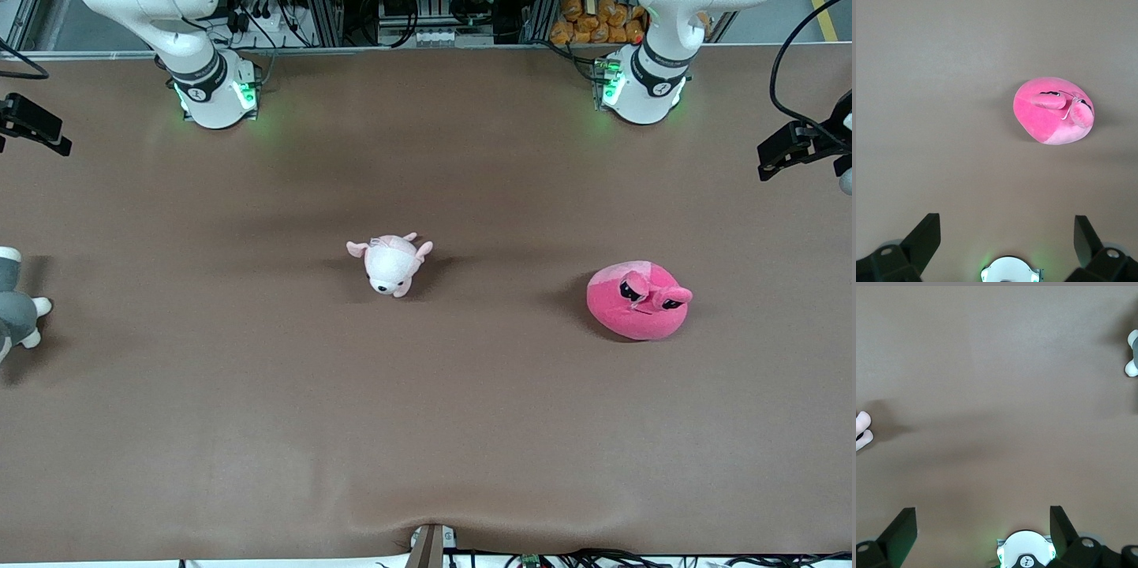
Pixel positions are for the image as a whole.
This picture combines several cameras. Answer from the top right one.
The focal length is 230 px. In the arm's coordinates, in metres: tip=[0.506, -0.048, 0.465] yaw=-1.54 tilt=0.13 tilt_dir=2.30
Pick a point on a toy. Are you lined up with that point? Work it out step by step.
Toy: at (1054, 110)
Where the gripper would land: (1034, 138)
Offset right in the picture ≈ 0.043 m
Offset up in the picture ≈ 0.077 m
Picture right, in the arm's axes = (cos(yaw), sin(yaw)) = (cos(-1.54), sin(-1.54)) = (0.031, -1.000)
Picture up, in the arm's axes = (-sin(yaw), cos(yaw)) = (1.000, 0.031)
Move = offset right × picture right + offset up × picture up = 0.043 × (0.031, -1.000) + 0.077 × (1.000, 0.031) = (0.078, -0.041) m
New position = tip + move = (0.506, -0.048) + (0.078, -0.041) = (0.584, -0.089) m
Distance to move = √(0.078² + (-0.041)²) = 0.088 m
Lined up (within 0.02 m)? 0.088 ≥ 0.02, so no
